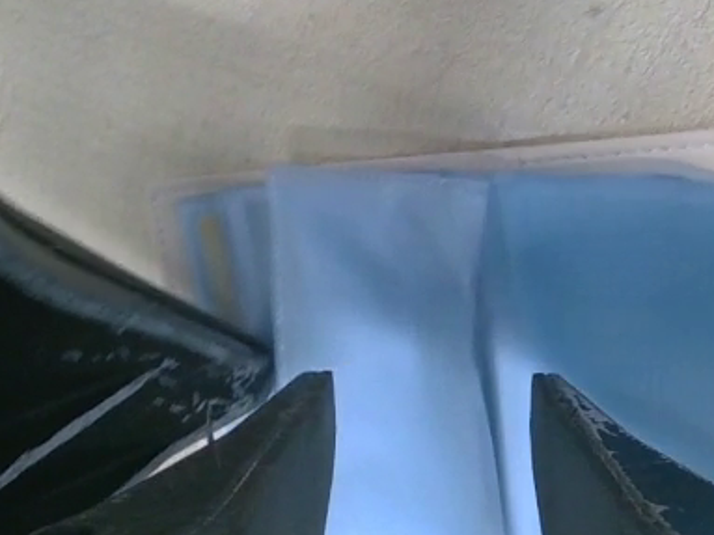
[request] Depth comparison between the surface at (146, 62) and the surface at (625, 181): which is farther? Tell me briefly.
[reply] The farther one is the surface at (146, 62).
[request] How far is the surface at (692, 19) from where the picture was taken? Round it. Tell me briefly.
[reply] I'd say 14 centimeters.
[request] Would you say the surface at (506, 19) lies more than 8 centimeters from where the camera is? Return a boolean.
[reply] true
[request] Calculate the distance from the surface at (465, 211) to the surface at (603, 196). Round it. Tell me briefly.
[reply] Straight line: 3 centimeters.
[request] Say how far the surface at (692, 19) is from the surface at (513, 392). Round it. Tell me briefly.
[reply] ~8 centimeters
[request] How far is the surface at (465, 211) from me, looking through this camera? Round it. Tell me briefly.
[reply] I'd say 16 centimeters.
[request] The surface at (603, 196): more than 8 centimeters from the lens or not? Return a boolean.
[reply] true
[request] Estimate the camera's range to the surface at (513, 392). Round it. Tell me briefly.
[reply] It's about 17 centimeters away.
